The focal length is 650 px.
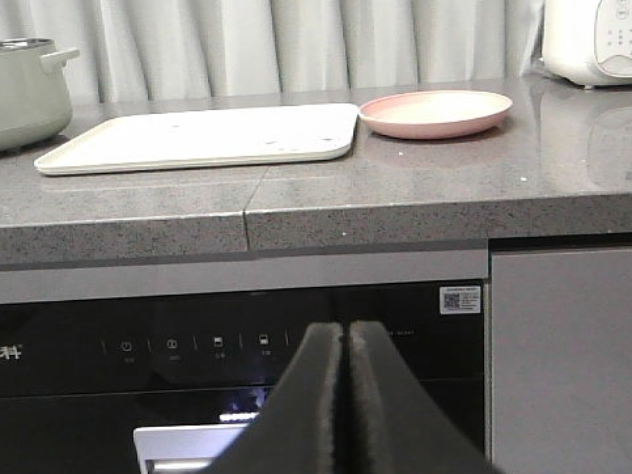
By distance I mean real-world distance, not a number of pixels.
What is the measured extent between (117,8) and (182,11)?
0.395 feet

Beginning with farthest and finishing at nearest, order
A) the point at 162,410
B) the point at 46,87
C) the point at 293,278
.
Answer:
the point at 46,87
the point at 162,410
the point at 293,278

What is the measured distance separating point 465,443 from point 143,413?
0.693 m

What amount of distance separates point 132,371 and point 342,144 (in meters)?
0.335

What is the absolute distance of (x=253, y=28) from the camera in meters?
1.159

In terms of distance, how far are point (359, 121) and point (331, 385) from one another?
2.747ft

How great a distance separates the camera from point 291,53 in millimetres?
1190

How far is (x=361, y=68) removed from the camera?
1189 mm

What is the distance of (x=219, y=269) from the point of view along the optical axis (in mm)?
642

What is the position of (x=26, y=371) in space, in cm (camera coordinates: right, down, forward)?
(-30.4, 14.1, 71.2)

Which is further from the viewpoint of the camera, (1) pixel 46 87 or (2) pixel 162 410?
(1) pixel 46 87

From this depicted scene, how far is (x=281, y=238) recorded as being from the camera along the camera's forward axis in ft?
2.003

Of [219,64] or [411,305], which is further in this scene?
[219,64]

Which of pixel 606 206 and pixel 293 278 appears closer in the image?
pixel 606 206

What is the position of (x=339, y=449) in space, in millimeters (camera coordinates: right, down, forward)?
(3, 31, 96)

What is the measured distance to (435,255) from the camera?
24.32 inches

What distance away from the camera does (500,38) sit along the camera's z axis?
1.134 m

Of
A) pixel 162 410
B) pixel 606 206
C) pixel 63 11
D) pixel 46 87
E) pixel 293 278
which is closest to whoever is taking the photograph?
pixel 606 206

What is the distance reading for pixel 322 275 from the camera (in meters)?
0.637

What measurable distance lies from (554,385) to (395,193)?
0.847ft

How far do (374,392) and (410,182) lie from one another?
56.1 centimetres

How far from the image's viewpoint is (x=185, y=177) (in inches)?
28.65

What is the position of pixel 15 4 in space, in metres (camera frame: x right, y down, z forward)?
(-0.554, -0.430, 1.216)
